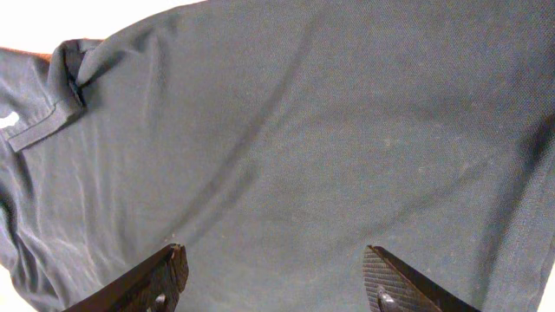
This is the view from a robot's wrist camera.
Along the approach direction, how far is the black fabric at (299, 131) past the fingertips (centimeters)? Roughly is fine. It's 12 centimeters.
Relative to the gripper, is the black fabric at (299, 131) on the left? no
